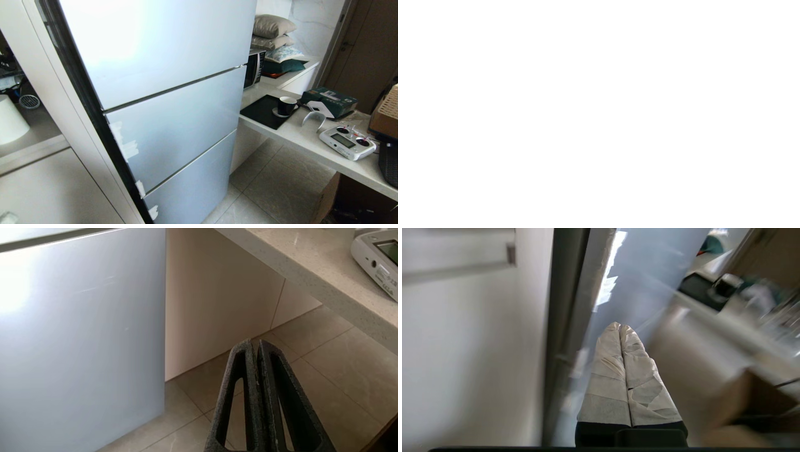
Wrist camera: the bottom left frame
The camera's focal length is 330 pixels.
how much deeper in the frame is the spot at pixel (358,441) than the spot at pixel (329,282)
The spot at pixel (358,441) sits 0.70 m further back.
Work out whether the spot at pixel (57,297) or the spot at pixel (170,369) is the more distant one.
The spot at pixel (170,369).
Find the distance between the spot at pixel (358,441) and the spot at pixel (332,254).
It comes to 0.92 m.
How far back from the lens is the spot at pixel (332,254)?
I'd say 0.60 m.
Based on this photo, what's the distance between the spot at pixel (207,334) and the spot at pixel (170,369)?
My estimate is 0.19 m.
distance from the spot at pixel (329,282) to the spot at pixel (57,297)?
Best guess: 0.54 m.
